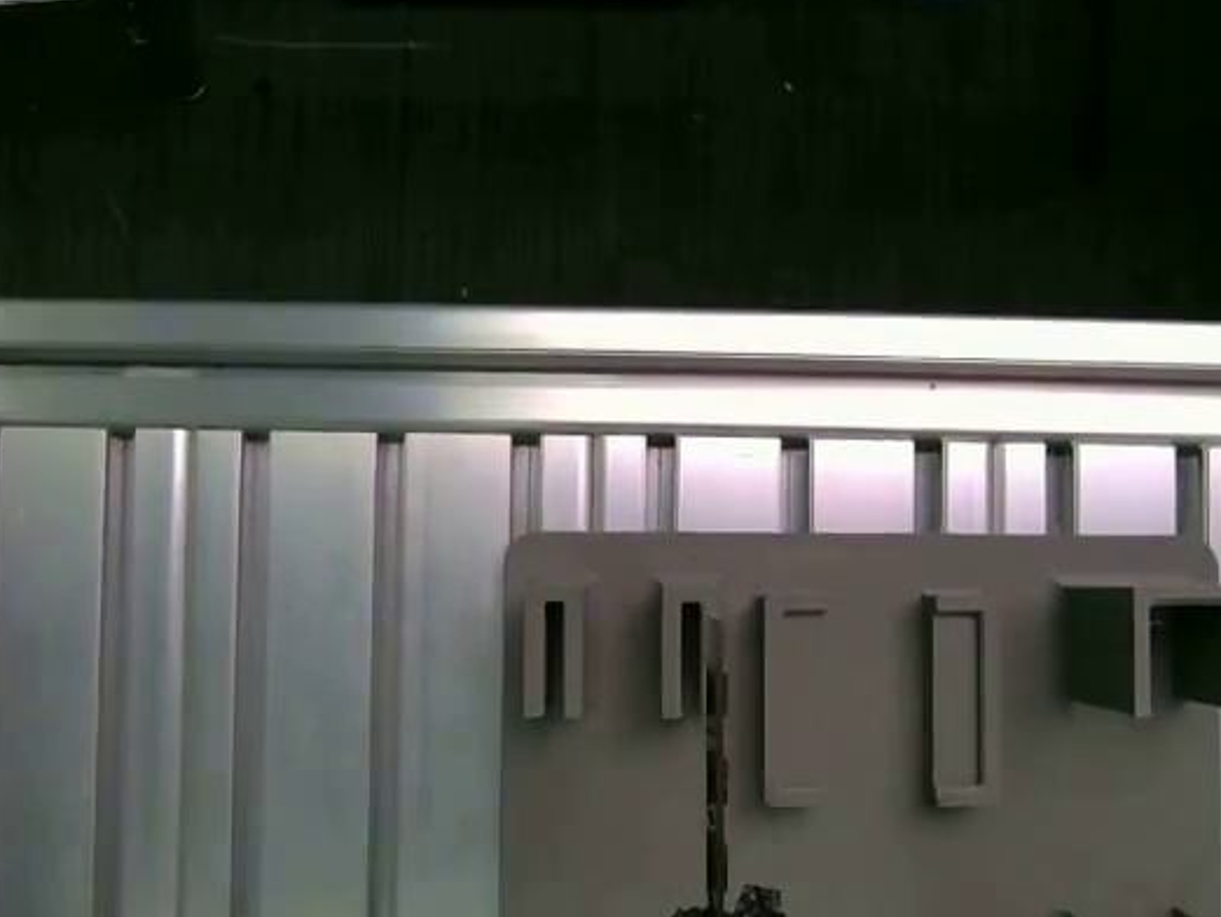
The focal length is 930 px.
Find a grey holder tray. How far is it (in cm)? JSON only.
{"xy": [974, 721], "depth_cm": 25.6}
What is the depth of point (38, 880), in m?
0.265
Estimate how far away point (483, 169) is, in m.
1.070
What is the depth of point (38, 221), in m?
1.071
